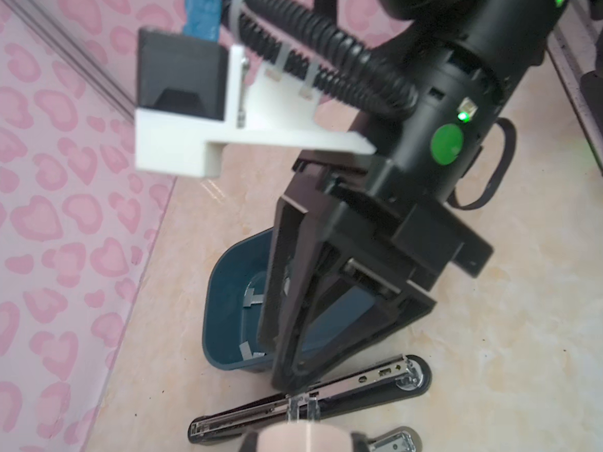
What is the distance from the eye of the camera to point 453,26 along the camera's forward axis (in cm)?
14.6

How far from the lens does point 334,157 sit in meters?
0.15

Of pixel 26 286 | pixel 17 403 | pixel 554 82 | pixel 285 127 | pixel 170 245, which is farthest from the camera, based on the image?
pixel 170 245

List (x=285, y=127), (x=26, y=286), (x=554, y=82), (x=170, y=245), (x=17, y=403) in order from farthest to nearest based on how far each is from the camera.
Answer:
(x=170, y=245)
(x=26, y=286)
(x=17, y=403)
(x=554, y=82)
(x=285, y=127)

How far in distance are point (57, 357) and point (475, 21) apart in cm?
67.0

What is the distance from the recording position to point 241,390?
426mm

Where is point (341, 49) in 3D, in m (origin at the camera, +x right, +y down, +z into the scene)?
(0.013, -0.052, 0.114)

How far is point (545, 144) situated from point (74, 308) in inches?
28.52

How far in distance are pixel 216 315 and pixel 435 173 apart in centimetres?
36.7

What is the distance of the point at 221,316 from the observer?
45.3cm

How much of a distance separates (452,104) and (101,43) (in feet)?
2.46

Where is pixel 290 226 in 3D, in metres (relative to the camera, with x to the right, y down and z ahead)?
(-0.006, 0.001, 0.186)

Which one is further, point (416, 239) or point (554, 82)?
point (554, 82)

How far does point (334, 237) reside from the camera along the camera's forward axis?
12.8 centimetres

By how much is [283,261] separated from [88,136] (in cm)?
66.1

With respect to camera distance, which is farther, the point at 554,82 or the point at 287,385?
the point at 554,82

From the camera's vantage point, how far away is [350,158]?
0.449ft

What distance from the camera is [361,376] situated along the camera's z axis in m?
0.34

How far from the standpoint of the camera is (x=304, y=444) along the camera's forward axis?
0.221 ft

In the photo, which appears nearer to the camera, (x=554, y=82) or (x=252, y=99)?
(x=252, y=99)

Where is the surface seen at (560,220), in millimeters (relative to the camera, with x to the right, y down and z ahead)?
(260, -4, 348)

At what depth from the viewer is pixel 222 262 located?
0.48 metres

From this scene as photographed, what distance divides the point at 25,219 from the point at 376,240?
0.63 meters
